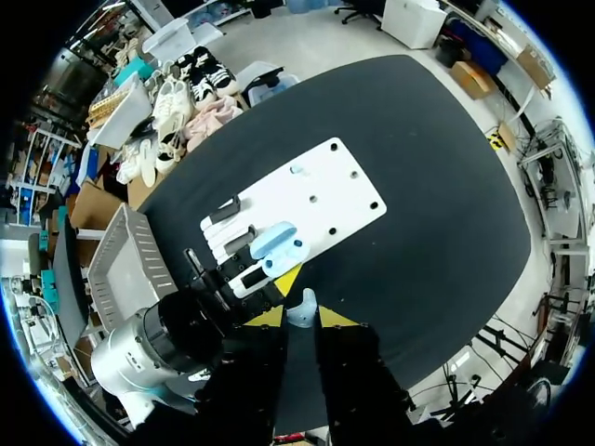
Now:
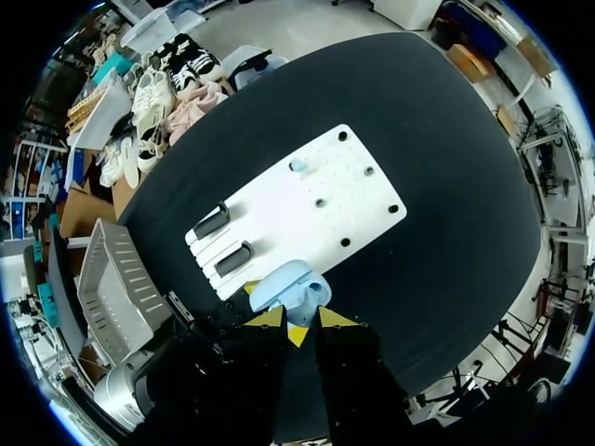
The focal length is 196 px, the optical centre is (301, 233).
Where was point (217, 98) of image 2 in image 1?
[232, 111]
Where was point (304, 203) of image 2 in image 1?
[300, 198]
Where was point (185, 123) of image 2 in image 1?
[203, 131]
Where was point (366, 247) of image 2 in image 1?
[351, 237]
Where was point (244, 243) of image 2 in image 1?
[251, 227]
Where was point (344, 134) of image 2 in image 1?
[335, 145]
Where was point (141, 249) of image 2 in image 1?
[157, 236]
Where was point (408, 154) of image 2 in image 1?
[390, 161]
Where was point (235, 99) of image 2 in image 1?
[248, 115]
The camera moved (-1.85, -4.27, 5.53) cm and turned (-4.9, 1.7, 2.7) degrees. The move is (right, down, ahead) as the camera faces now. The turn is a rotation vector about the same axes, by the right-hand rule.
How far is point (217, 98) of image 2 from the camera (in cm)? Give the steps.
In image 1: (232, 111)
Lens distortion: too large to triangulate
Depth by eye ≈ 42.8 cm
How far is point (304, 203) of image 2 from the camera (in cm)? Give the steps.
In image 1: (300, 198)
Lens distortion: small
Corrected for the turn = (300, 198) rotated by (4.9, -1.7, -2.7) degrees = (292, 181)
Shift in y = 181 - 203 = -22 px
Pixels from centre = 181 - 233 = -52 px
Depth = (focal length * move down - pixels from centre * move ahead) / shift = (196 * (-4.27) - (-52) * 5.53) / (-22) = (-836.92 - (-287.56)) / (-22) = -549.36 / (-22) = 25.0 cm
